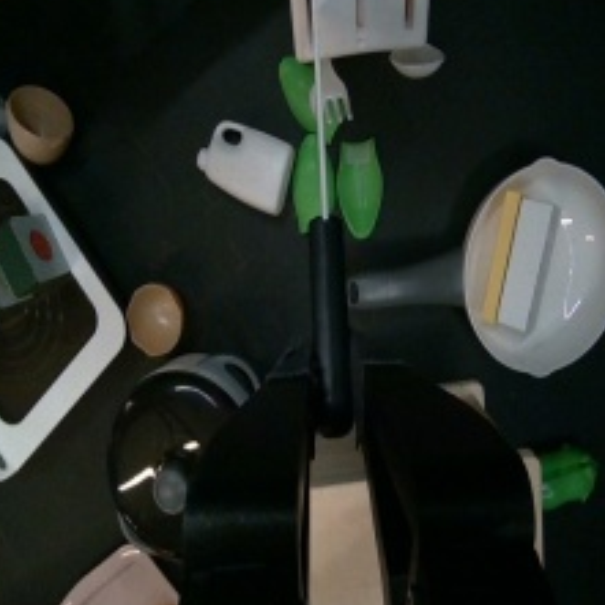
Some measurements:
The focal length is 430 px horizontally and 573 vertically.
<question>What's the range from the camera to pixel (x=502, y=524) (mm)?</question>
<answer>71 millimetres</answer>
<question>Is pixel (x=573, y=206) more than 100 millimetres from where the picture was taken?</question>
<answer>yes</answer>
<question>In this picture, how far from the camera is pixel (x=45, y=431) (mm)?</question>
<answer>345 millimetres</answer>
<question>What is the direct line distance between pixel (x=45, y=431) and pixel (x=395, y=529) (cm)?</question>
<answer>33.3 centimetres</answer>
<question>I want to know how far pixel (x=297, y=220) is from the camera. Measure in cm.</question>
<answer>34.1 centimetres</answer>
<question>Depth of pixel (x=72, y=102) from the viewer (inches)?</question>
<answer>13.4 inches</answer>
